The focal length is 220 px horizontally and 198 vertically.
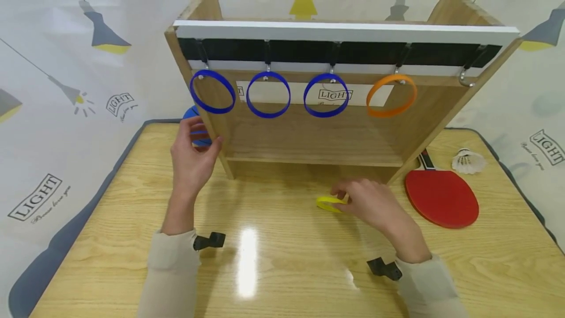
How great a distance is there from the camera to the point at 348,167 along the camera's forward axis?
56.8 centimetres

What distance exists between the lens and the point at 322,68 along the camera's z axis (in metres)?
0.284

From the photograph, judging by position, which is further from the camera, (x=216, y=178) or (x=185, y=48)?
(x=216, y=178)

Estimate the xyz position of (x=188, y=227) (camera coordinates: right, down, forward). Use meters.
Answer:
(-0.150, 0.123, 0.357)

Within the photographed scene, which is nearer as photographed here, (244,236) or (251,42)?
(251,42)

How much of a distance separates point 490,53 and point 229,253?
0.519 metres

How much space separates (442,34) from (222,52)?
0.816 ft

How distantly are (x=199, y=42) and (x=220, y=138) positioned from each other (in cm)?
19.2

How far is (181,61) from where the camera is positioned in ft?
0.923

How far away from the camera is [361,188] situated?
1.220ft

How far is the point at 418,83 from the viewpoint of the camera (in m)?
0.288

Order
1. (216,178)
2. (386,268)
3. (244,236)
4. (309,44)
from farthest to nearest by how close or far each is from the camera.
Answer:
(216,178) → (244,236) → (386,268) → (309,44)

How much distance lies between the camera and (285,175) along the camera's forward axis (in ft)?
1.842

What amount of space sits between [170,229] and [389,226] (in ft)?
1.076

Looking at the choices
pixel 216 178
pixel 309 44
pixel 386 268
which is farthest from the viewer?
pixel 216 178

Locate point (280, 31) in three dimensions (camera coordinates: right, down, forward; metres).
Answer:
(-0.002, -0.156, 0.244)

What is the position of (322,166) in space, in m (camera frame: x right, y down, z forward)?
(0.106, 0.021, 0.570)

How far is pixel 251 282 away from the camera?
41.0 cm

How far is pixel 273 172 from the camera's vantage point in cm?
56.6

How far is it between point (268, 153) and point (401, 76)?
285 millimetres

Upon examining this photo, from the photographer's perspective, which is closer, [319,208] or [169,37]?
[169,37]

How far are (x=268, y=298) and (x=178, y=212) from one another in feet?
0.778

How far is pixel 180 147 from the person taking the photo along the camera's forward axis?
353mm
